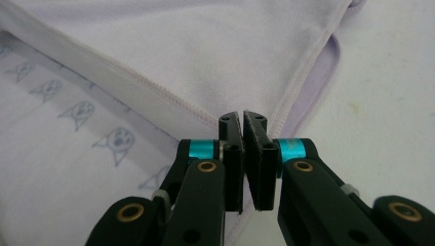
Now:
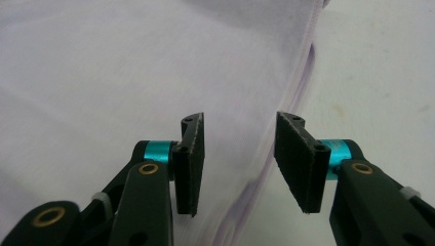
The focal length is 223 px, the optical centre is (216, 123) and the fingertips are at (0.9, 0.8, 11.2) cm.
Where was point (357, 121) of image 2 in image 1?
[371, 119]
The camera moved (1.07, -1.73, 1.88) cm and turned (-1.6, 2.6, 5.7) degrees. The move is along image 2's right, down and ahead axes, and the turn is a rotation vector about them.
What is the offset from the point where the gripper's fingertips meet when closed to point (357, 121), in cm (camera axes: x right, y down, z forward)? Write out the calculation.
Same point in image 1: (371, 119)
Lens distortion: small
With the camera's turn undone = (371, 119) rotated by (1.6, -2.6, -5.7) degrees = (355, 99)
Parallax in y = 99 - 121 = -22 px
Pixels from centre = 99 - 123 = -24 px
Depth = (focal length * move down - pixels from centre * move ahead) / parallax = (223 * (-1.73) - (-24) * 1.88) / (-22) = (-385.79 - (-45.12)) / (-22) = -340.67 / (-22) = 15.5 cm
Right of the camera = (x - centre x) * depth / focal length = (357 - 216) * 15.5 / 223 = 9.8 cm
Down from the camera = (y - centre y) * depth / focal length = (121 - 123) * 15.5 / 223 = -0.1 cm
From the fingertips = (right, down, depth) - fingertips = (9.8, -0.1, 15.5) - (0.9, 0.8, 11.2) = (8.9, -0.9, 4.3) cm
Would closing now pinch that exact spot? no
